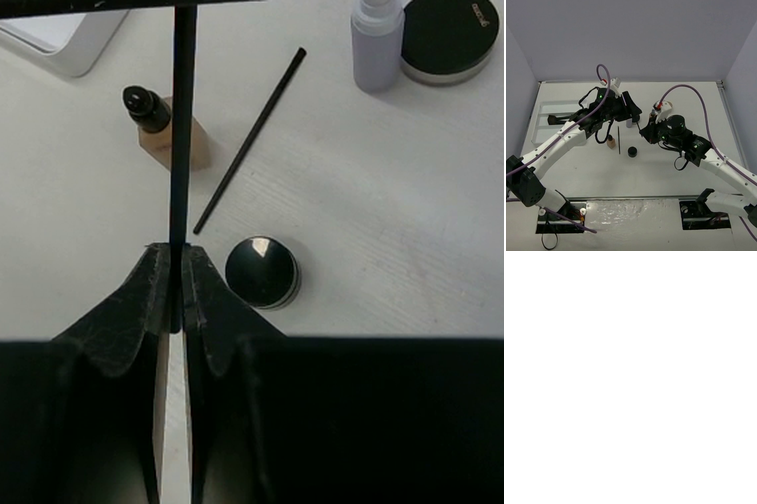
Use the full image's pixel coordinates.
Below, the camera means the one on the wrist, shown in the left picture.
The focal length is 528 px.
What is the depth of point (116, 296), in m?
0.101
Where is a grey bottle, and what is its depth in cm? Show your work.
Location: (376, 29)
Edges: (351, 30), (403, 30)
Span in pixels = 403 − 351 = 52 px
True span ≈ 2.9 cm
Distance = focal length × true span / span in pixels = 528 × 2.9 / 52 = 29.4 cm
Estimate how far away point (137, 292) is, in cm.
10.3
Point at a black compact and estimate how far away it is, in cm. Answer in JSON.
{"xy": [447, 32], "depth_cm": 34.1}
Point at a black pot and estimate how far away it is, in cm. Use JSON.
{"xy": [260, 271], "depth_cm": 33.2}
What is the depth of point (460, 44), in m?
0.336
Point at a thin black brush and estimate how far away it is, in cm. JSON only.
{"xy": [183, 131], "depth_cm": 13.7}
